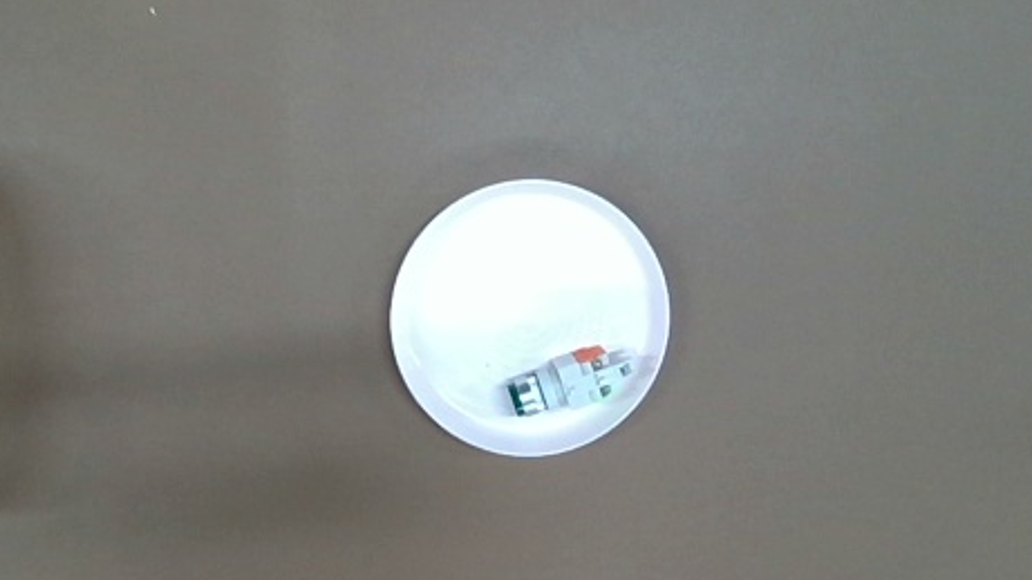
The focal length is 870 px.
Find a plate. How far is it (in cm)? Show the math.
Pixel: (531, 269)
Edges: (390, 317), (668, 317)
Span in the image = 668 - 390 = 278 px
Real span ≈ 18.6 cm
Distance from the camera = focal length * real span / span in the image = 870 * 18.6 / 278 = 58.2 cm
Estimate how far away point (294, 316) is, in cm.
59.7
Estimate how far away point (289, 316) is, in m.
0.60
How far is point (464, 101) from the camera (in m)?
0.57
